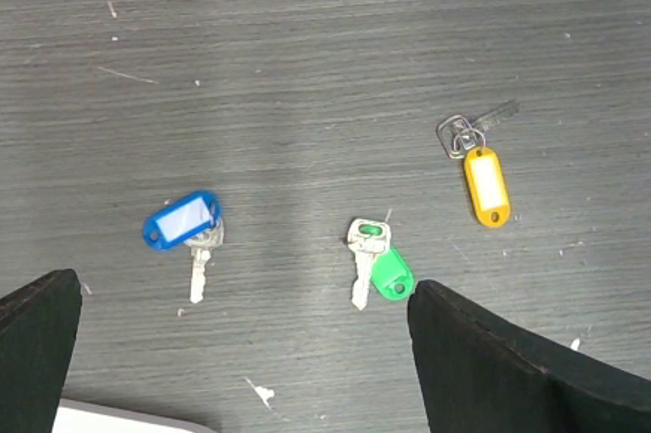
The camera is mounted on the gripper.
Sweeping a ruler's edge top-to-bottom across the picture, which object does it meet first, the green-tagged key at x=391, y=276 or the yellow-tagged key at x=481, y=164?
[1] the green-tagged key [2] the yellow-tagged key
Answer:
2
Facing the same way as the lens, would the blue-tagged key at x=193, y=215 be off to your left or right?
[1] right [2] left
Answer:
2
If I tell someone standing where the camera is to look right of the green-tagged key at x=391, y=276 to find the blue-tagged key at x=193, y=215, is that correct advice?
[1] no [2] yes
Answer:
1
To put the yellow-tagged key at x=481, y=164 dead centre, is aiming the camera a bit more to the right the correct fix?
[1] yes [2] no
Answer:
1
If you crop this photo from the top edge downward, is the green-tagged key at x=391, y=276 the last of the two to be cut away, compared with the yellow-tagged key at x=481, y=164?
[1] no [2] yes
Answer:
2
